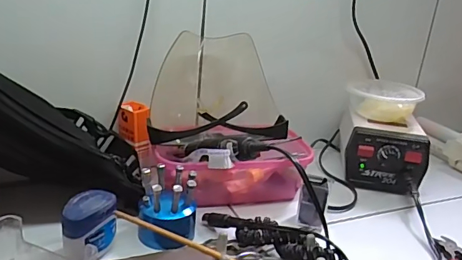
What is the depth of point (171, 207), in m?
0.423
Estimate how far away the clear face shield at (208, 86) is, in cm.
54.4
